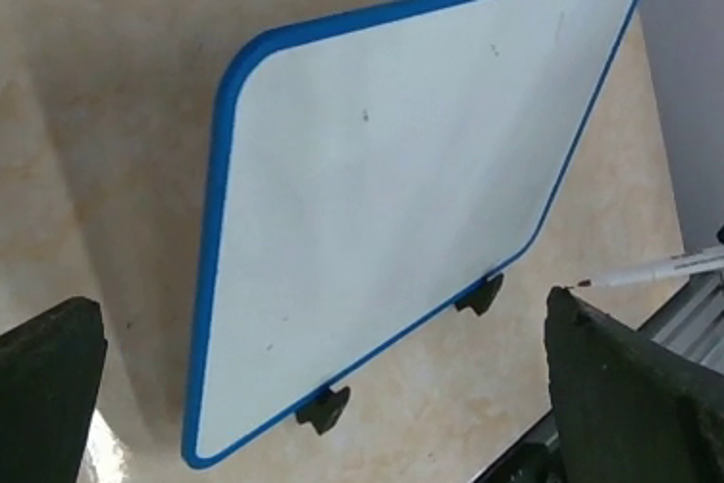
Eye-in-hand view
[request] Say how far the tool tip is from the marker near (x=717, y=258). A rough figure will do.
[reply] I estimate 0.28 m.
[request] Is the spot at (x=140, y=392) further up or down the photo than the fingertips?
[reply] In the photo, the spot at (x=140, y=392) appears further down.
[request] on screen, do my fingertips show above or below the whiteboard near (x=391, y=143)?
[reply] In the frame, the fingertips are below the whiteboard near (x=391, y=143).
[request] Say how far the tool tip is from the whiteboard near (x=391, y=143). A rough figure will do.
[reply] I estimate 0.17 m.
